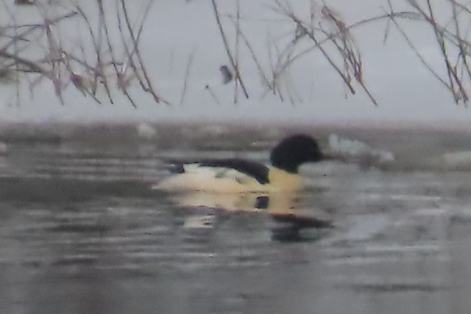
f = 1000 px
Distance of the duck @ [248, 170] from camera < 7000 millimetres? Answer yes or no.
yes

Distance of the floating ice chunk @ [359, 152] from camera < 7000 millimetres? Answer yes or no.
yes

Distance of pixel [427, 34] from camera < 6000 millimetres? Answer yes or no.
yes

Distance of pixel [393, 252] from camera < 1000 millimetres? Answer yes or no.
no

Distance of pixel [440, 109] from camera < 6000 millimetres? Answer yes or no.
yes

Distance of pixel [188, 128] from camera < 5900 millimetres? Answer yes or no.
yes

